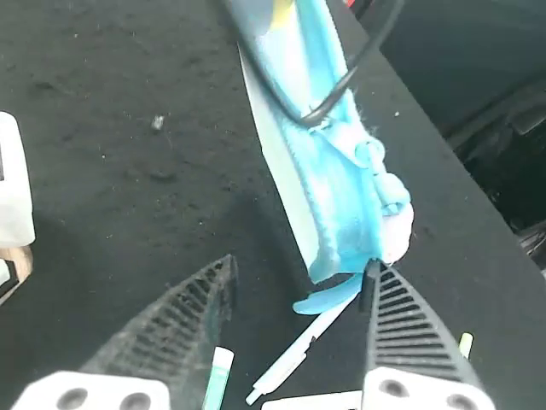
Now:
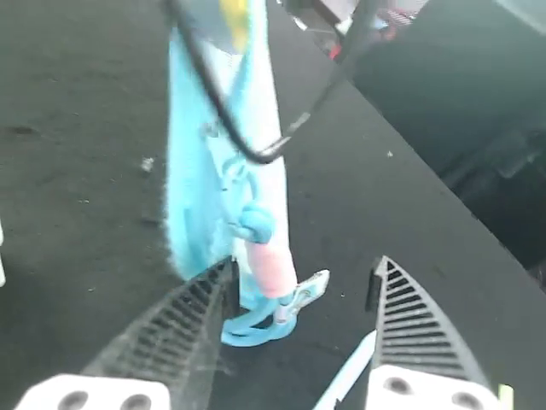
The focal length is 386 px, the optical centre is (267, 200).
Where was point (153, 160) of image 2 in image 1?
[162, 118]
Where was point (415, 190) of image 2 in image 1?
[418, 151]
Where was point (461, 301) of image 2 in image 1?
[446, 259]
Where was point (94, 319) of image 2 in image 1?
[114, 262]
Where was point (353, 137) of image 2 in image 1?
[362, 95]
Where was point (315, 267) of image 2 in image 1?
hidden
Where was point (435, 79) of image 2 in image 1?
[459, 30]
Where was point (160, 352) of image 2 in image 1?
on the gripper
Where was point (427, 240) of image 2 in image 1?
[423, 201]
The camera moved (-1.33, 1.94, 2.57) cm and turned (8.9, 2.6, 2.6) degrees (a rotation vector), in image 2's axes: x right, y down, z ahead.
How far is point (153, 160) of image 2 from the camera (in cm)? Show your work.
In image 1: (162, 118)
Lens distortion: small
Without the rotation = (162, 118) rotated by (-8.9, -2.6, -2.6) degrees = (143, 184)
Parallax in y = 184 − 160 = 24 px
Pixels from centre = 184 − 200 = -16 px
Depth = (focal length × move down − pixels from centre × move ahead) ÷ parallax = (386 × 1.94 − (-16) × 2.57) ÷ 24 = (748.84 − (-41.12)) ÷ 24 = 789.96 ÷ 24 = 32.9 cm
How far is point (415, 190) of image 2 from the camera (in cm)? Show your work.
In image 1: (418, 151)
Lens distortion: small
Without the rotation = (418, 151) rotated by (-8.9, -2.6, -2.6) degrees = (396, 205)
Parallax in x = 396 − 415 = -19 px
Pixels from centre = 396 − 267 = 129 px
Depth = (focal length × move right − pixels from centre × move ahead) ÷ parallax = (386 × (-1.33) − 129 × 2.57) ÷ (-19) = (-513.38 − 331.53) ÷ (-19) = -844.91 ÷ (-19) = 44.5 cm
